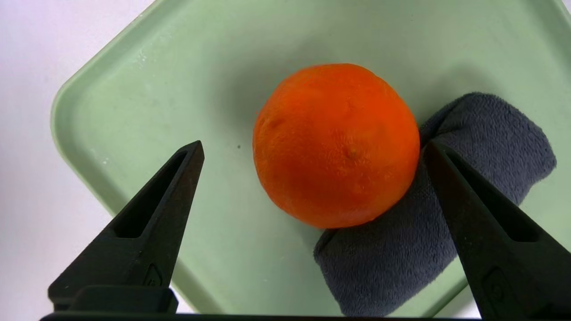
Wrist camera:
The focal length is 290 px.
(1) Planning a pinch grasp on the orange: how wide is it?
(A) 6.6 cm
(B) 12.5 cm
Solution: (A) 6.6 cm
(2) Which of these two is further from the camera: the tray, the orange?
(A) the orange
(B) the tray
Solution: (B) the tray
